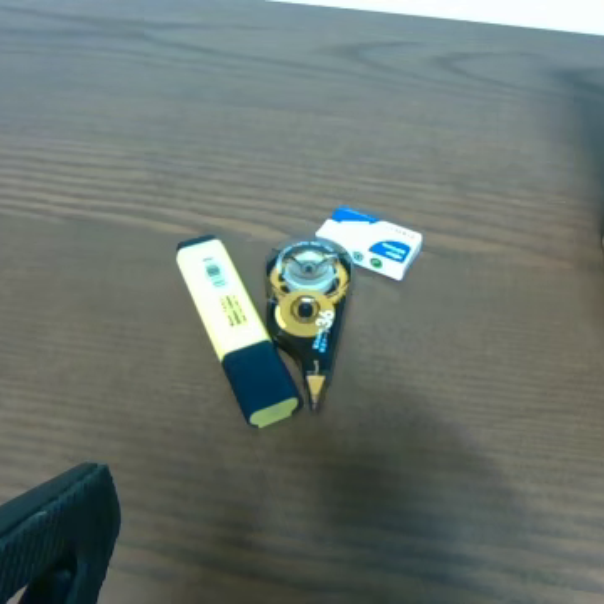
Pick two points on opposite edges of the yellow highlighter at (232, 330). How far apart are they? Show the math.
Actual span ≈ 2.4 cm
Endpoints: (212, 340), (259, 317)
Apparent span = sqrt((259 - 212)^2 + (340 - 317)^2) = 52 px
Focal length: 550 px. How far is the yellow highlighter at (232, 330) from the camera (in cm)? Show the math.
Depth = focal length * actual span / apparent span = 550 * 2.4 / 52 = 25.4 cm
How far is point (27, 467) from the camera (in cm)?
21.9
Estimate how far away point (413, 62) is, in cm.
47.8
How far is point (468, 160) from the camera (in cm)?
38.6
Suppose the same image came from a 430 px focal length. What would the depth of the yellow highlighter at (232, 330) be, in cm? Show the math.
Depth = focal length * actual span / apparent span = 430 * 2.4 / 52 = 19.8 cm
